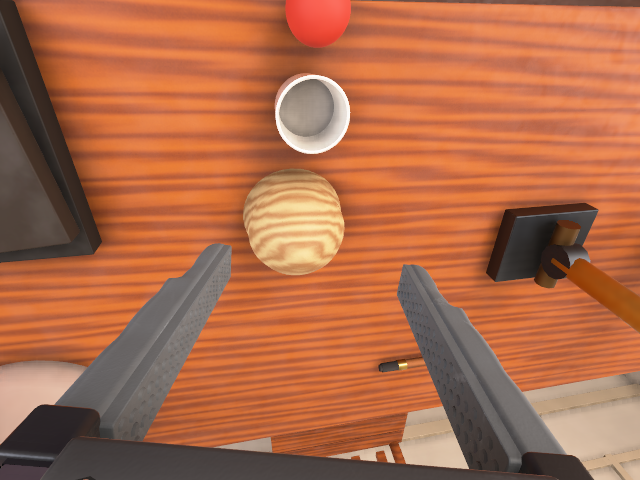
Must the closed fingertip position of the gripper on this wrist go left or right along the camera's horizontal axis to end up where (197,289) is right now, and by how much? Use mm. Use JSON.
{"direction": "left", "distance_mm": 41}

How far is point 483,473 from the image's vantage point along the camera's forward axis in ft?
0.189

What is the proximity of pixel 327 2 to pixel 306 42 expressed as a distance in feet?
0.118

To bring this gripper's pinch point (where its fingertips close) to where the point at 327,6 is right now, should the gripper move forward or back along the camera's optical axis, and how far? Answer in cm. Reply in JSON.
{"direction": "forward", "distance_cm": 10.6}

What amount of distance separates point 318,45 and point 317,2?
0.034 metres

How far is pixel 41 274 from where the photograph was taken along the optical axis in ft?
1.335

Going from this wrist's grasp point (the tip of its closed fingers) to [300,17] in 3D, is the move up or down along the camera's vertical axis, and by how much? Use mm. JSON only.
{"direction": "up", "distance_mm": 194}

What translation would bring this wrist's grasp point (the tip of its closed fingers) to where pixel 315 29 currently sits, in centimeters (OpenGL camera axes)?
(-0.2, 18.6, -11.6)

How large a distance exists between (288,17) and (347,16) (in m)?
0.049

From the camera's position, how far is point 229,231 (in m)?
0.424

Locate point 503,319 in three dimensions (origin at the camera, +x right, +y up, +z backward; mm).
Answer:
(319, -138, -605)

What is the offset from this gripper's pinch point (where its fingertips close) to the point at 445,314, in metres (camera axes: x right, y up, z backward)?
(0.047, -0.012, 0.043)

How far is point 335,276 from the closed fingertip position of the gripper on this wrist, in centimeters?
32.4

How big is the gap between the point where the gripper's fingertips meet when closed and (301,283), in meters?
0.321

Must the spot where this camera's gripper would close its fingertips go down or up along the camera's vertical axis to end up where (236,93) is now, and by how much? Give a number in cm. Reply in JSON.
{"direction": "up", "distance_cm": 16.1}

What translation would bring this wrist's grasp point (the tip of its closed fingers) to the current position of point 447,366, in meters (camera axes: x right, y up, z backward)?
(0.040, -0.024, 0.063)

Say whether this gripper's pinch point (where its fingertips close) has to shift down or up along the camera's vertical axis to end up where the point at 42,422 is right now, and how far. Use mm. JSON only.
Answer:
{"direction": "down", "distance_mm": 19}

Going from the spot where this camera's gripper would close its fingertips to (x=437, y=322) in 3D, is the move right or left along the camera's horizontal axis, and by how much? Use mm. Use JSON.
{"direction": "right", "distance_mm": 42}

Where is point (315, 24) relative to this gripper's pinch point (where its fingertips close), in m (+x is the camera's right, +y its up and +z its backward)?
(-0.002, 0.188, -0.113)

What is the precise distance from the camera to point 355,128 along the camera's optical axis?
15.30 inches
